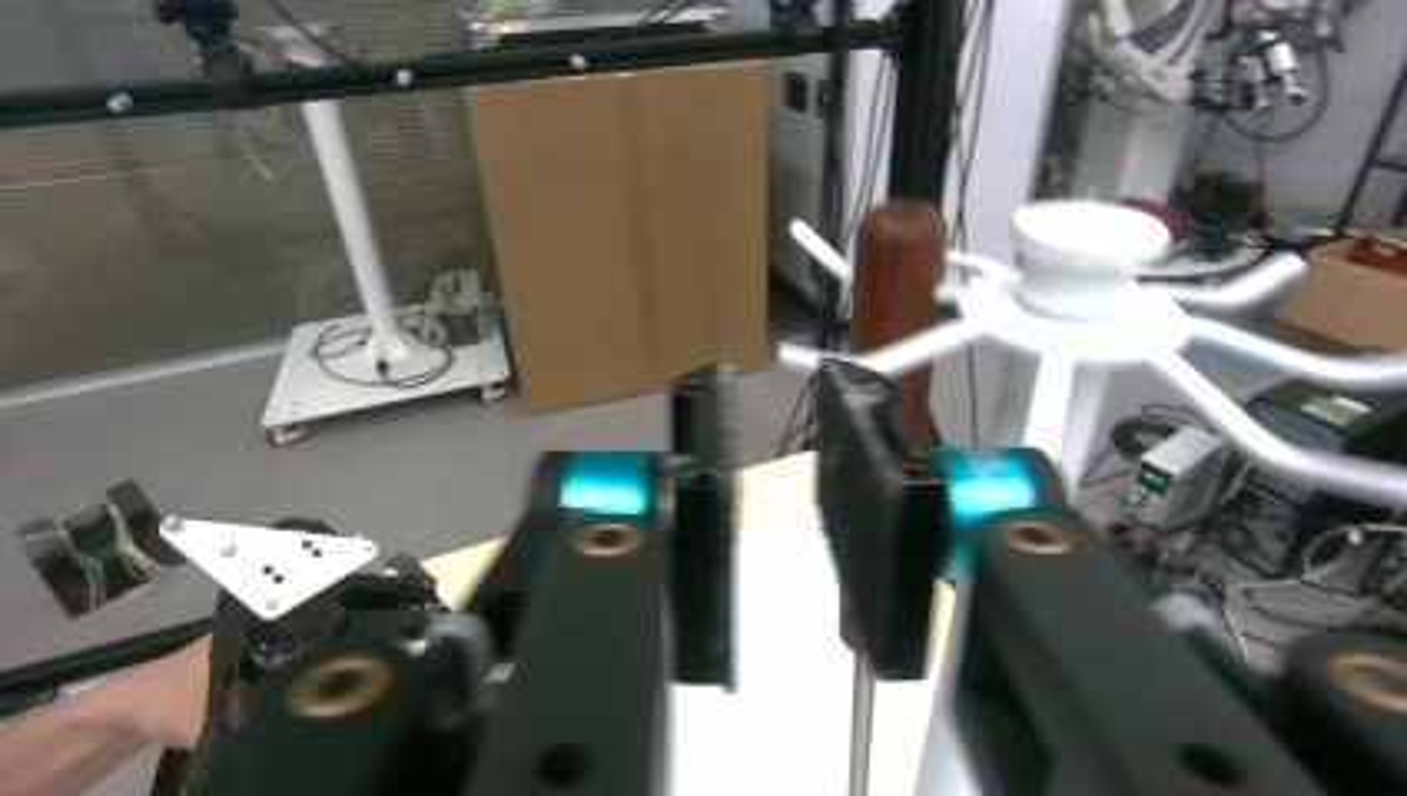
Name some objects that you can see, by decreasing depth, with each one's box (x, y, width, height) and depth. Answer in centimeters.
- white wheeled stand: [262, 27, 249, 417]; 215.7 cm
- cardboard box: [1274, 239, 133, 113]; 201.9 cm
- cardboard box: [465, 63, 305, 352]; 185.0 cm
- grey power supply box: [1125, 428, 99, 103]; 148.4 cm

